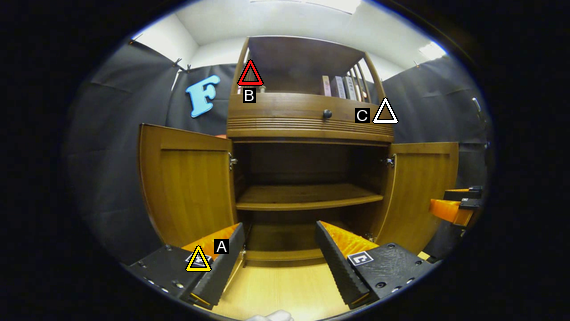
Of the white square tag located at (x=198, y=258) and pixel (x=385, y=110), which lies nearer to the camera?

the white square tag located at (x=198, y=258)

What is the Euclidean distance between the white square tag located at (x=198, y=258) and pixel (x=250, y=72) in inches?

~29.4 inches

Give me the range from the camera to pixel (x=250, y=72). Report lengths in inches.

~21.4 inches

